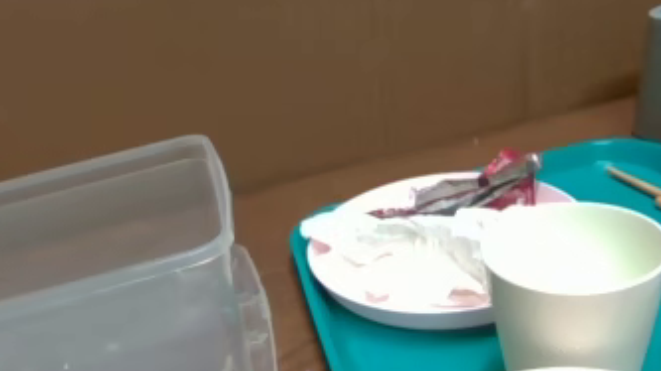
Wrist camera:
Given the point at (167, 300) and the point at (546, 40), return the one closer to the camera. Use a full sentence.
Out of the point at (167, 300) and the point at (546, 40), closest to the camera is the point at (167, 300).
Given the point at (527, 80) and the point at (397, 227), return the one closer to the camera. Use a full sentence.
Between the point at (397, 227) and the point at (527, 80), the nearer to the camera turns out to be the point at (397, 227).
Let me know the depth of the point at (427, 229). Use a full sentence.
The estimated depth of the point at (427, 229) from the camera is 412 mm.
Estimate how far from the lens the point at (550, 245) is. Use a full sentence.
The point at (550, 245) lies at roughly 308 mm from the camera.
